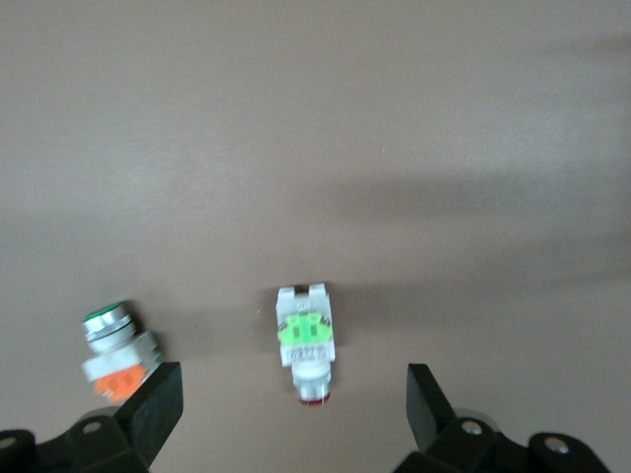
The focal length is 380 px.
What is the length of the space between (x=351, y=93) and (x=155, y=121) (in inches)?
5.42

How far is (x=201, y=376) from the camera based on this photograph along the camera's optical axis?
0.293m

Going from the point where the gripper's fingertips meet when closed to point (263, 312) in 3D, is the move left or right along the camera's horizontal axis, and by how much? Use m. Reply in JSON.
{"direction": "left", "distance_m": 0.031}

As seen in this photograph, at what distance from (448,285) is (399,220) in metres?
0.062

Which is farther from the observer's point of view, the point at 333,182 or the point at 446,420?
the point at 333,182

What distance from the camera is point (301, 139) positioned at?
26.8 centimetres

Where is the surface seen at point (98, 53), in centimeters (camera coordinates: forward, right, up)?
(25.7, -15.0, 12.7)

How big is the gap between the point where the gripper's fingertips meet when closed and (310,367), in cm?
10.2

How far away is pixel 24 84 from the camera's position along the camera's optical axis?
25.9 cm

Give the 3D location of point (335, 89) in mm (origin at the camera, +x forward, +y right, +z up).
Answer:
(264, 12, 105)

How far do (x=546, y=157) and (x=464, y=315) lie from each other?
0.130 metres

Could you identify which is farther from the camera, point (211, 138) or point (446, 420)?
point (211, 138)

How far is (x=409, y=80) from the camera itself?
0.264 metres

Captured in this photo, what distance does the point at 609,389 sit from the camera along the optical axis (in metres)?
0.301

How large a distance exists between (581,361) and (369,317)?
0.563ft

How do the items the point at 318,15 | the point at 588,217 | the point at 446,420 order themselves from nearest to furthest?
the point at 446,420 → the point at 318,15 → the point at 588,217

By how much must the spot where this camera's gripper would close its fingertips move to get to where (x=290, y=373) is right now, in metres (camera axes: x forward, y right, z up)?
(0.130, -0.011, -0.040)

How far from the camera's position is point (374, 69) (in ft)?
0.860

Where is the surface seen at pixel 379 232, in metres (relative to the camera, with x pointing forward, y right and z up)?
(0.279, 0.044, 0.006)

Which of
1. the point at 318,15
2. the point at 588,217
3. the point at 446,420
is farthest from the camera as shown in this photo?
the point at 588,217

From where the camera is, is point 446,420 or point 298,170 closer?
point 446,420

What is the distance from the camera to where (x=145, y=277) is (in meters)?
0.280

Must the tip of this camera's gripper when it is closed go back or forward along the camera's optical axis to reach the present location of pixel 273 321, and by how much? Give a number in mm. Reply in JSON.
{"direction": "forward", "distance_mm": 123}

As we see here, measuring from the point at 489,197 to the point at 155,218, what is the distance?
24.2 centimetres

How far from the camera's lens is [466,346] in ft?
0.961

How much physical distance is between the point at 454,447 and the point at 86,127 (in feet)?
0.949

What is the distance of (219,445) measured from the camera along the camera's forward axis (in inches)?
11.88
